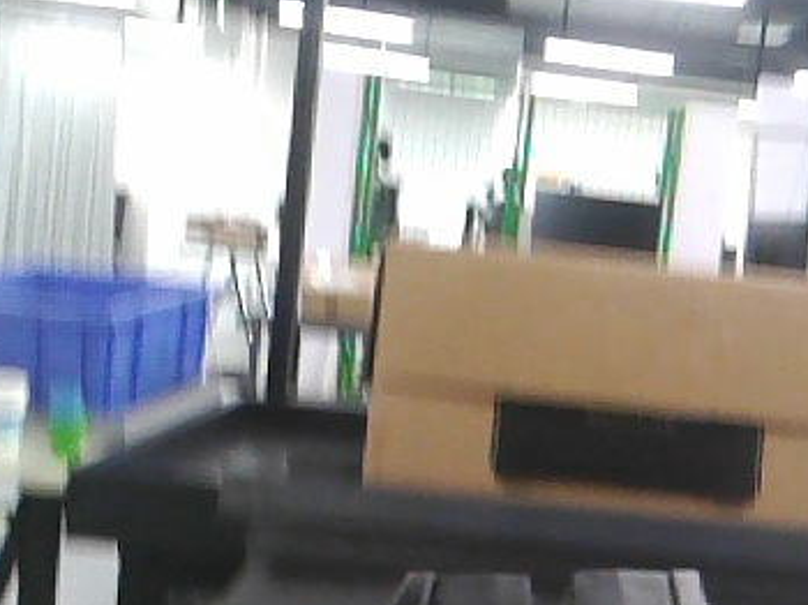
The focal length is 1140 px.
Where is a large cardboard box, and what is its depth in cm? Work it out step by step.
Position in the image: (573, 379)
Edge pixels: (617, 506), (641, 267)
Size in the image = √((641 − 617)² + (506 − 267)²) = 240 px
Physical size ≈ 20.8 cm
Distance from the camera = focal length × physical size / size in the image = 1140 × 20.8 / 240 = 98.8 cm
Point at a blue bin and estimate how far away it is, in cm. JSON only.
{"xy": [111, 338], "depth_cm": 145.9}
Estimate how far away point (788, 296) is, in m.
0.993
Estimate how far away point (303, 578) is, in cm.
95.2
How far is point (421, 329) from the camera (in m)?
0.973
